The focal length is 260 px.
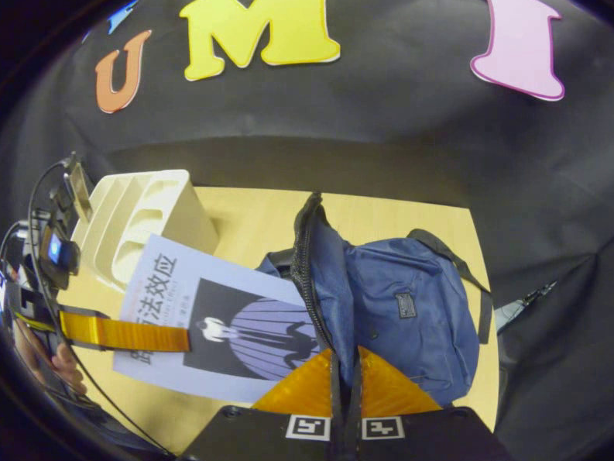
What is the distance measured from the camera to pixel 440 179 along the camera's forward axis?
0.49 metres

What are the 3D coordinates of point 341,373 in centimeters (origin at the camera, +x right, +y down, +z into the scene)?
(1.5, 7.7, 10.3)

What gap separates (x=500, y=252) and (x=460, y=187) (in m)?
0.25

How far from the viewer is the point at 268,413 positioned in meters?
0.06

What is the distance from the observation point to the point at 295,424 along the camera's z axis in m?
0.06

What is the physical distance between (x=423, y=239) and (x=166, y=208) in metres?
0.46

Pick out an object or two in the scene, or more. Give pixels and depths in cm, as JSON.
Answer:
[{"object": "wooden counter", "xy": [256, 214], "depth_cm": 61.2}, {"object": "black cloth wall", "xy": [395, 145], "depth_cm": 44.4}, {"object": "blue schoolbag", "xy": [395, 315], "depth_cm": 35.5}]

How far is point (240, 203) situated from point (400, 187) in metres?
0.40

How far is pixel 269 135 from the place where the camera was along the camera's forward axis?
0.50 meters

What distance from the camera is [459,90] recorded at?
305mm

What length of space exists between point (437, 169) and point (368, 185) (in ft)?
0.54

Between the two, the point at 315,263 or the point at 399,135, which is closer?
the point at 315,263

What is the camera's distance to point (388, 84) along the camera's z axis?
350 mm

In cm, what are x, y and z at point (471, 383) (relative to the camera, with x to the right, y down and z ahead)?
(24.2, 25.5, 25.4)

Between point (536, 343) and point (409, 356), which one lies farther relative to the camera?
point (536, 343)

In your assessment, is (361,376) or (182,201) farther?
(182,201)

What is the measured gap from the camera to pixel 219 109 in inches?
19.09

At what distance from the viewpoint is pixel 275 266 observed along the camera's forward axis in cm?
44.7
